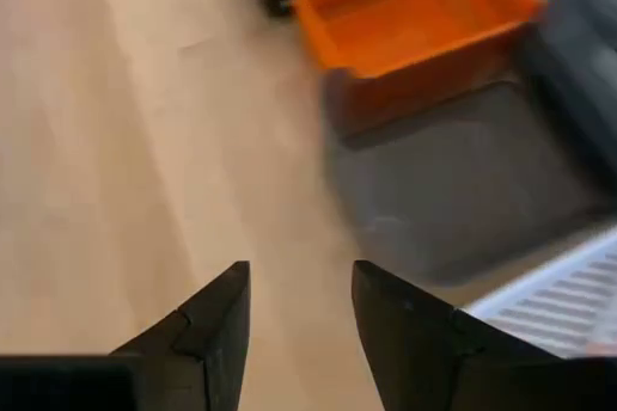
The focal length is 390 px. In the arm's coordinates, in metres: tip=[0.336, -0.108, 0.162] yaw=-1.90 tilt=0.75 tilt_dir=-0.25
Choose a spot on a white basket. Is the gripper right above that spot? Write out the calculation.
White basket: at (570, 305)
Where the gripper would land: (297, 328)
Gap right in the picture ~ 0.176 m
Gap up in the picture ~ 0.011 m
Picture right, in the arm's axes = (cos(yaw), sin(yaw)) = (cos(-1.90), sin(-1.90)) = (-0.323, -0.946)
Picture up, in the arm's axes = (-sin(yaw), cos(yaw)) = (0.946, -0.323)
Move = gap right * picture right + gap up * picture up = 0.176 * (-0.323, -0.946) + 0.011 * (0.946, -0.323) = (-0.046, -0.170) m
New position = tip + move = (0.336, -0.108) + (-0.046, -0.170) = (0.290, -0.278) m
Distance to move = sqrt((-0.046)**2 + (-0.170)**2) = 0.176 m
Lined up (within 0.02 m)? 0.176 >= 0.02, so no
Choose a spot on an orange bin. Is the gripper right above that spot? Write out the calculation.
Orange bin: at (417, 36)
Where the gripper would land: (297, 328)
Gap right in the picture ~ 0.110 m
Gap up in the picture ~ 0.235 m
Picture right, in the arm's axes = (cos(yaw), sin(yaw)) = (cos(-1.90), sin(-1.90)) = (-0.323, -0.946)
Picture up, in the arm's axes = (-sin(yaw), cos(yaw)) = (0.946, -0.323)
Move = gap right * picture right + gap up * picture up = 0.110 * (-0.323, -0.946) + 0.235 * (0.946, -0.323) = (0.187, -0.180) m
New position = tip + move = (0.336, -0.108) + (0.187, -0.180) = (0.523, -0.288) m
Distance to move = sqrt(0.187**2 + (-0.180)**2) = 0.260 m
Lined up (within 0.02 m)? 0.260 >= 0.02, so no
